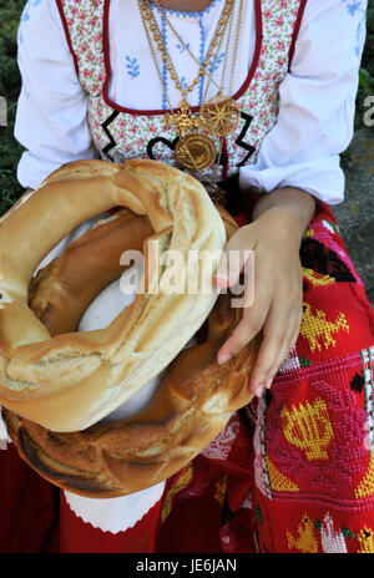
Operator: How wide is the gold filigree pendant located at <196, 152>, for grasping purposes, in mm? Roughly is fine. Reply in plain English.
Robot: Close to 45 mm.
